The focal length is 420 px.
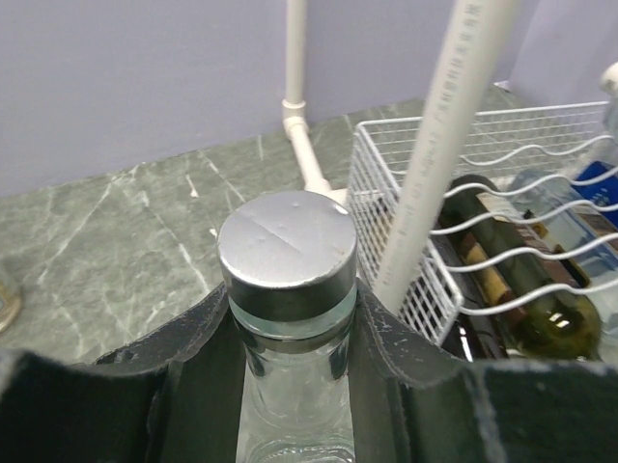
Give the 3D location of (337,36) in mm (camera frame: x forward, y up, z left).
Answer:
(588, 276, -40)

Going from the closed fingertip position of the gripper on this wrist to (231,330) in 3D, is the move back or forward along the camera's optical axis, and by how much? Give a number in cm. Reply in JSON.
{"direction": "back", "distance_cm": 4.6}

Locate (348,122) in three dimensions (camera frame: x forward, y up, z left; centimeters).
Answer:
(66.6, 17.3, -6.3)

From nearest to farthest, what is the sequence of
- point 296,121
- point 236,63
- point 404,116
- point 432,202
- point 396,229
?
point 432,202, point 396,229, point 236,63, point 296,121, point 404,116

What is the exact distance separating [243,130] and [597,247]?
46.4 cm

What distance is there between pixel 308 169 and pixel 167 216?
0.18m

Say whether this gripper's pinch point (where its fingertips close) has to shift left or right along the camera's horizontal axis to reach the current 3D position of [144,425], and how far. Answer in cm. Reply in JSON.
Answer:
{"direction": "left", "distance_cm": 2.0}

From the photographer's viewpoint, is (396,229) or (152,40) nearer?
(396,229)

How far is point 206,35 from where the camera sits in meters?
0.51

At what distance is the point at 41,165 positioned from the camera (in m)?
0.52

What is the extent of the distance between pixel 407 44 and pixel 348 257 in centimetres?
65.4

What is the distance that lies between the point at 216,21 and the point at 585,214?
46.7cm

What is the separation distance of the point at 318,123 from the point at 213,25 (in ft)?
0.71

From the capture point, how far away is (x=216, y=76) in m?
0.55

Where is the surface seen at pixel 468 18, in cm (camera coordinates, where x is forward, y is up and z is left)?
(16.8, 8.7, -6.5)

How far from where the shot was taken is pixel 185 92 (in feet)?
1.78

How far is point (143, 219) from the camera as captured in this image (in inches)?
19.55

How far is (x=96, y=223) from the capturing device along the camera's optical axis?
49.0cm

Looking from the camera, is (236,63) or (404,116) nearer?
(236,63)

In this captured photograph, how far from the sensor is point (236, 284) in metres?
0.09

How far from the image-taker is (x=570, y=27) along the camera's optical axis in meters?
0.68

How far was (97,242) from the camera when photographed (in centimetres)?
47.0

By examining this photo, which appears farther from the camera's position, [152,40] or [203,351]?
[152,40]

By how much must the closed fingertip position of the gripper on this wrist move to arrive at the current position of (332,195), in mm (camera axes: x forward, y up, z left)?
(342, 61, -31)

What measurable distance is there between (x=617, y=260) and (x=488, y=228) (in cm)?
11.7

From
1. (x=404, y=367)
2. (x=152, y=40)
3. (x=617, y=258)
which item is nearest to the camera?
(x=404, y=367)

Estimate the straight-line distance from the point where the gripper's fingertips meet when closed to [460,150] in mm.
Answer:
120
